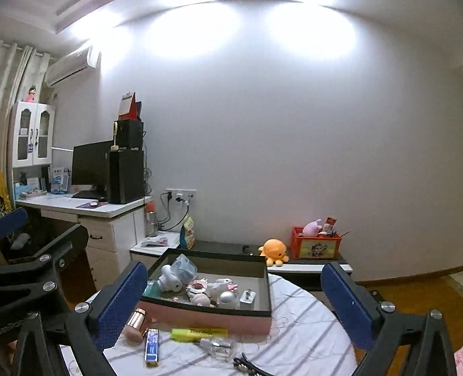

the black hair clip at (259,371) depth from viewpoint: 0.2 m
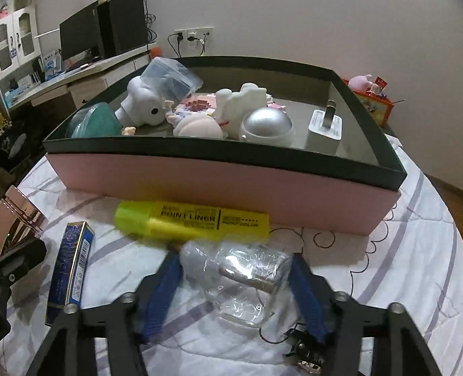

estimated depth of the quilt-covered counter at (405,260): 0.1 m
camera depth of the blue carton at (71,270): 0.1 m
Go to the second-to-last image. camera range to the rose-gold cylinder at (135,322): 0.3 m
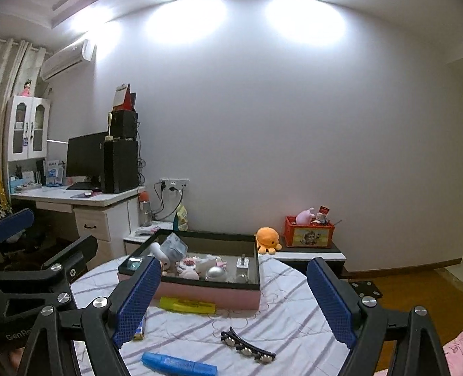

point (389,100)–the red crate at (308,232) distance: 1.3 m
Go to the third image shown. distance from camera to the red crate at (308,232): 1.3 m
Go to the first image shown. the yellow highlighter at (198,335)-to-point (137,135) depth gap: 1.1 m
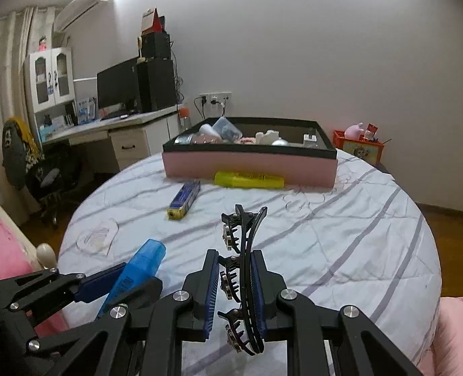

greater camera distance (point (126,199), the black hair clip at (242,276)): point (126,199)
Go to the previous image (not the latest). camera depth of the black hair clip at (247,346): 0.2 m
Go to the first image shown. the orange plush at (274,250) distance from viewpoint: 1.2 m
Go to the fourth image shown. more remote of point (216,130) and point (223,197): point (216,130)
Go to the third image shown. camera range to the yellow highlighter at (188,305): 0.3 m
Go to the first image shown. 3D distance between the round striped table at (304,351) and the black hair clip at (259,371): 0.1 m
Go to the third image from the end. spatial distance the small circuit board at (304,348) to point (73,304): 0.1 m
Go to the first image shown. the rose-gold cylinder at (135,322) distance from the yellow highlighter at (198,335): 0.1 m
